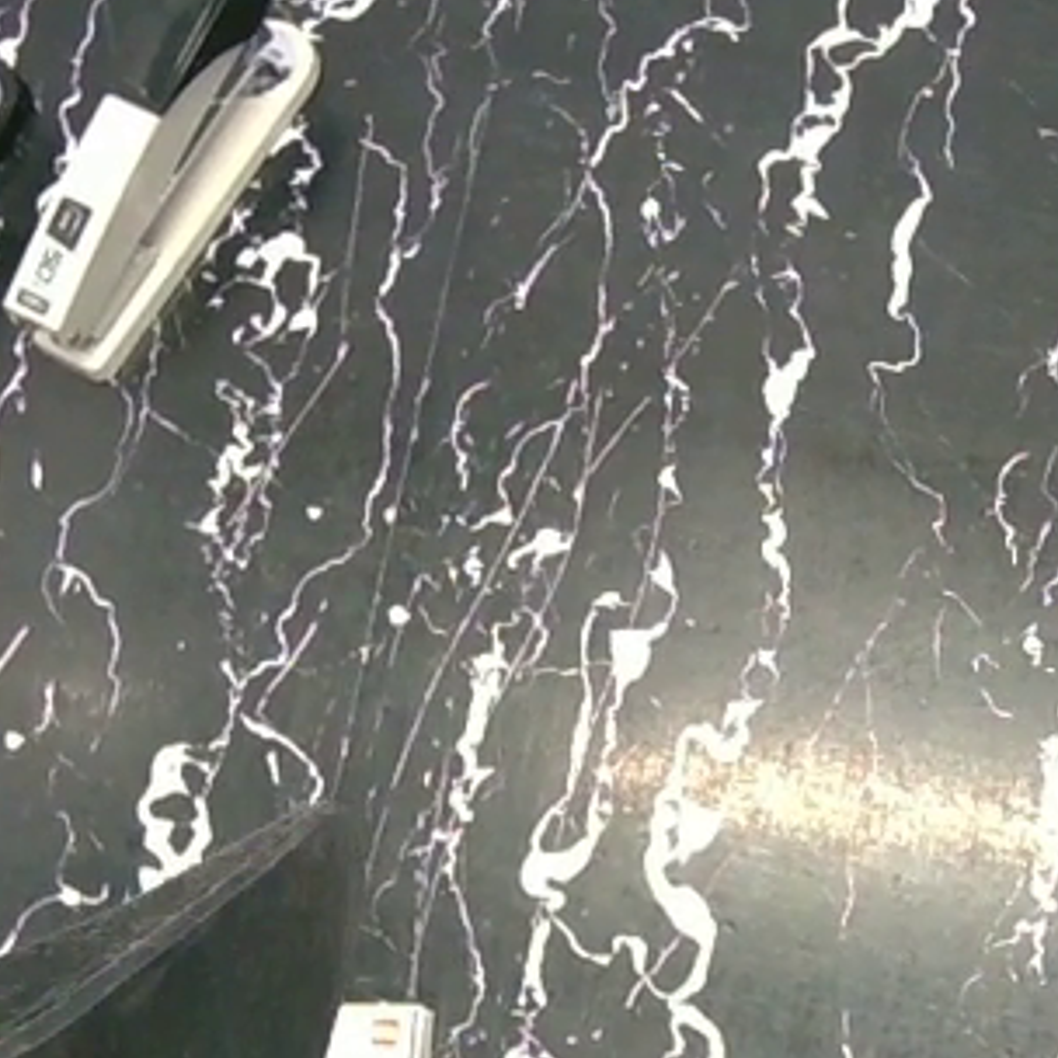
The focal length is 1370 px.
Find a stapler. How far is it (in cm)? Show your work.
Position in the image: (172, 144)
Edges: (36, 342), (267, 3)
Apparent size = √((267 - 36)² + (342 - 3)²) = 410 px
Real size ≈ 14.4 cm
Depth = focal length × real size / apparent size = 1370 × 14.4 / 410 = 48.1 cm
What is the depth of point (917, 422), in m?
0.47
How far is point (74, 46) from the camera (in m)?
0.52
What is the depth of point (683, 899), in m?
0.44
